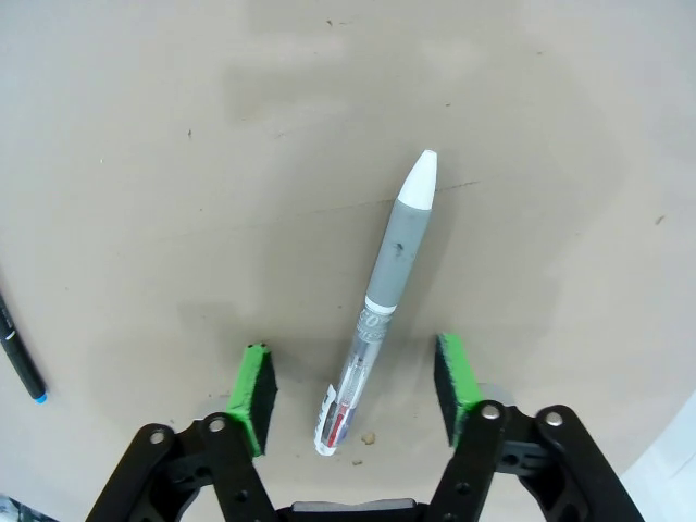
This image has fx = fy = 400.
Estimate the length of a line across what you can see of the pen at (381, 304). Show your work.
Physical size ≈ 1.1 cm
Endpoints: (364, 298), (395, 309)
Size in pixels = √((395 - 364)² + (309 - 298)²) = 33 px
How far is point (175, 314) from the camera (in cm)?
14.0
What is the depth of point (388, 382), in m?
0.16
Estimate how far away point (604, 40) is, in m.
0.09
